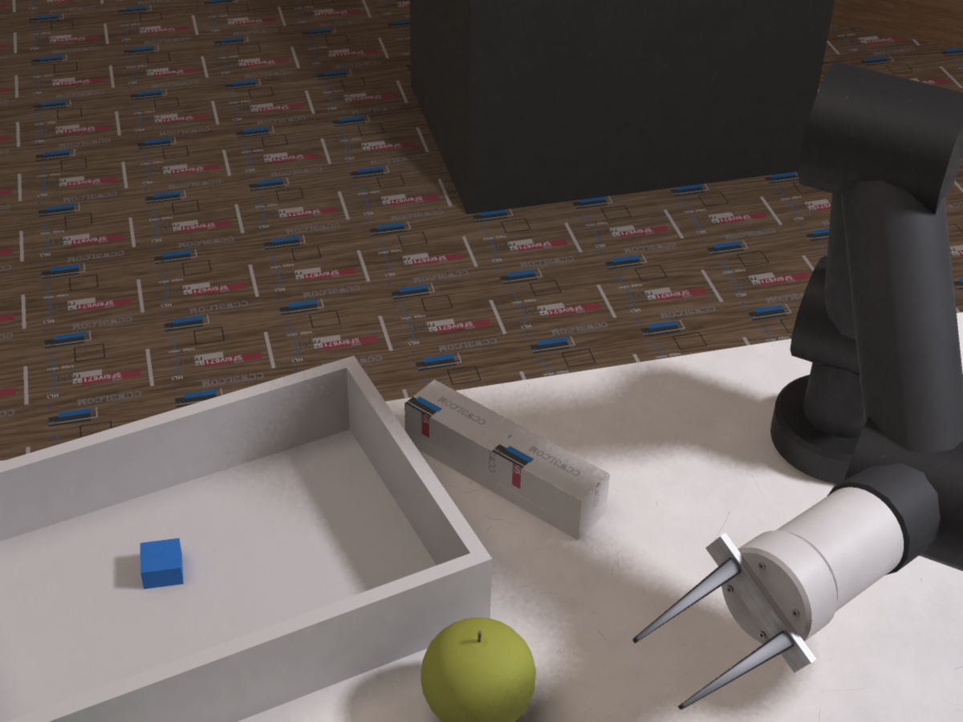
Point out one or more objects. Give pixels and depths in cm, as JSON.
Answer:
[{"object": "block", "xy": [161, 563], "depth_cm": 114.7}]

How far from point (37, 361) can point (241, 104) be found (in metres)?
1.00

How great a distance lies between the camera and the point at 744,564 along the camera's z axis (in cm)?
89.8

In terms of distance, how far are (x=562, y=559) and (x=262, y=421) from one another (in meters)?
0.28

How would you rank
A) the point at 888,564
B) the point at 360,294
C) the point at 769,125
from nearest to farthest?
the point at 888,564, the point at 360,294, the point at 769,125

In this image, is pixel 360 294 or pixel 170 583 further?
pixel 360 294

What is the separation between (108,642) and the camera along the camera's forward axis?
1111 millimetres

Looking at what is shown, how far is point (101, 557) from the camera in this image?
3.860ft

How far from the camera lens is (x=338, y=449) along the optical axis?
4.190 ft

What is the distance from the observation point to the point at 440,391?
50.05 inches

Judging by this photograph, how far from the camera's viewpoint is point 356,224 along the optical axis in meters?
3.15

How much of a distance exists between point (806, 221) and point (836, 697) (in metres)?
2.23

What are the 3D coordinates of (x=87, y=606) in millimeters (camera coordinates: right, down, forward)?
(-306, 191, 1137)

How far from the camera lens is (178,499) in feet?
4.03

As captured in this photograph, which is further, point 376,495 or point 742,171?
point 742,171

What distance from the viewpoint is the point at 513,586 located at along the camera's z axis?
116.6 cm

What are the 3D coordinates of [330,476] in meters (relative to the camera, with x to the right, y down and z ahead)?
(-0.129, 0.098, 1.252)

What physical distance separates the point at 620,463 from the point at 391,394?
148.8 cm
